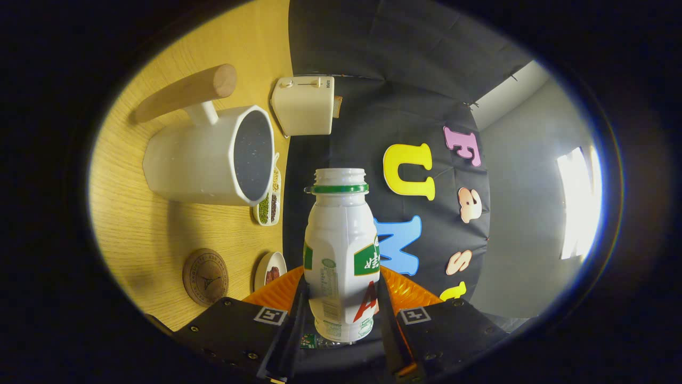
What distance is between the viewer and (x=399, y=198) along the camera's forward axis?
724mm

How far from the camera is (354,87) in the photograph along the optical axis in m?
0.690

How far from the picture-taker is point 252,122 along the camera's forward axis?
10.6 centimetres

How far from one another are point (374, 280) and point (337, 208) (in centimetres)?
6.3

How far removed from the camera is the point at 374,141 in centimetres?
71.7

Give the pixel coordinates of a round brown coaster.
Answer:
[206,277]

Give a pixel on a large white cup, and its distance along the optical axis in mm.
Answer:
(208, 160), 71 mm

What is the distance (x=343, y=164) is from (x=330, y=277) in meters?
0.643

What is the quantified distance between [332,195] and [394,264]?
2.428 feet

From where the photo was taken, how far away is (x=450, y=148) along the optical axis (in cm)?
75.8

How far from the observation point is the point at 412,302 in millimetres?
81

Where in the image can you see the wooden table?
[148,229]

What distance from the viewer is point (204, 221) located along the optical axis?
0.517 ft

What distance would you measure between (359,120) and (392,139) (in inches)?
6.90

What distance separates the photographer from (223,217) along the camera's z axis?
20.5 cm

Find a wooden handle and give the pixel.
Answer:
(186,94)

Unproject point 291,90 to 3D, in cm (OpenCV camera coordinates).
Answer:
(-12.1, -28.3, 31.4)

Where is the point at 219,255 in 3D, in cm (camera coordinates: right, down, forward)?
(-16.8, 8.7, 18.0)

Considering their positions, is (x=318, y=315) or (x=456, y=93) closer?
(x=318, y=315)

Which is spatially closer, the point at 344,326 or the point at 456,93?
the point at 344,326

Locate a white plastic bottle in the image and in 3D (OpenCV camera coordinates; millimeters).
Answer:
[341,250], at (-2, 34, 96)

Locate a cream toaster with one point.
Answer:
(303,105)

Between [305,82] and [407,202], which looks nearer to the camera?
[305,82]
